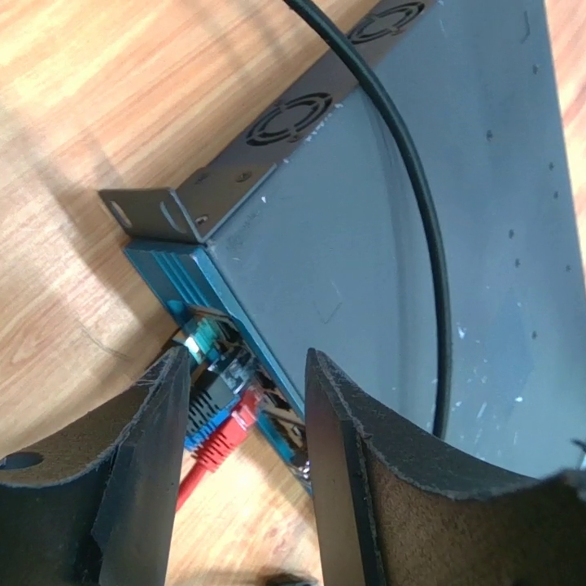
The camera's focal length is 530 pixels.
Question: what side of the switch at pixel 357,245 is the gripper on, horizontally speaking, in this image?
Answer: Left.

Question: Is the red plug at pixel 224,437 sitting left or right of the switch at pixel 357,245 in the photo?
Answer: Left.

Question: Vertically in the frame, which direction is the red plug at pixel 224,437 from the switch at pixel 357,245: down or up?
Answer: Down.

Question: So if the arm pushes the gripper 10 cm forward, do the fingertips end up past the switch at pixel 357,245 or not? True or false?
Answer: True.

